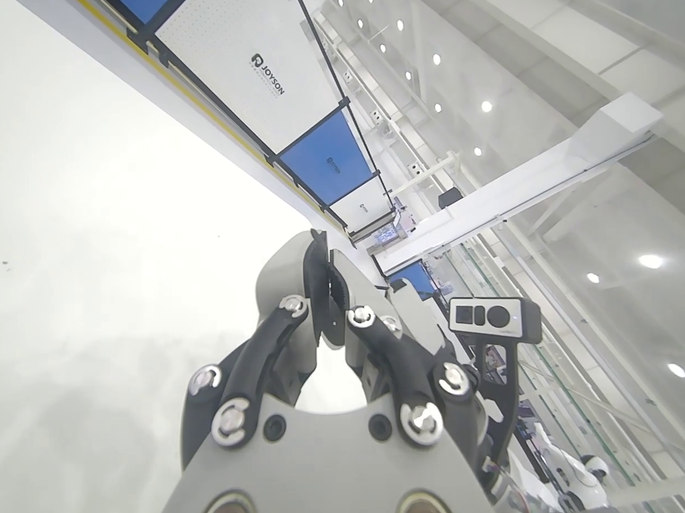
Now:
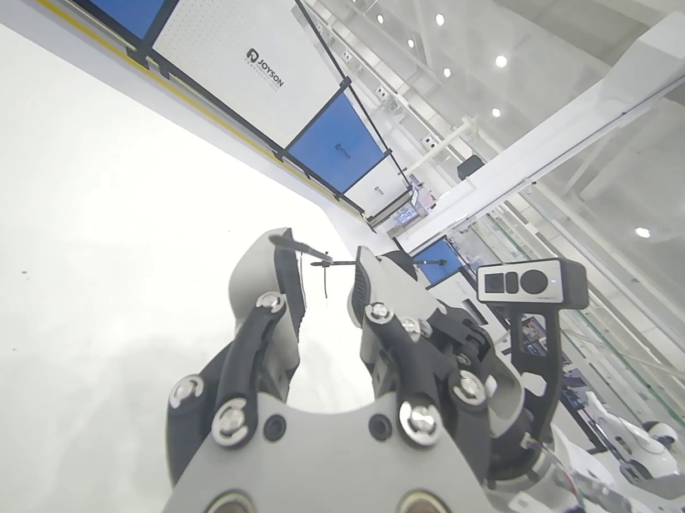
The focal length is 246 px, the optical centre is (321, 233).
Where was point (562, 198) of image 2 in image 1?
[527, 238]
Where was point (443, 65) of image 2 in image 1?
[435, 100]
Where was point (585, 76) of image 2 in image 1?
[556, 132]
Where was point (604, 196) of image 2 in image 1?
[563, 241]
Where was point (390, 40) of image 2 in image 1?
[389, 69]
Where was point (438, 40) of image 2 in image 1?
[433, 77]
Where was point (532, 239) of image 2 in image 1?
[498, 272]
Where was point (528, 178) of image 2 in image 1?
[500, 216]
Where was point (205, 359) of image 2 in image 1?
[181, 363]
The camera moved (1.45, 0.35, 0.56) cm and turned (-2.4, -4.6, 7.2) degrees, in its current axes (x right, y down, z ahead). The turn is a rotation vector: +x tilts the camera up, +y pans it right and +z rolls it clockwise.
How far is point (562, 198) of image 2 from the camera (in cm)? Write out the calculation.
Match in image 1: (527, 238)
Lens distortion: small
With the camera's turn undone = (527, 238) rotated by (2.4, 4.6, -7.2) degrees = (562, 199)
Shift in y = 199 - 198 = 1 px, too small to triangulate
Depth ≈ 352.9 cm
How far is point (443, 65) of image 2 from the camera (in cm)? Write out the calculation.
Match in image 1: (435, 100)
Lens distortion: small
With the camera's turn undone = (435, 100) rotated by (2.4, 4.6, -7.2) degrees = (444, 65)
Shift in x = 444 - 443 = 1 px, too small to triangulate
Depth ≈ 390.8 cm
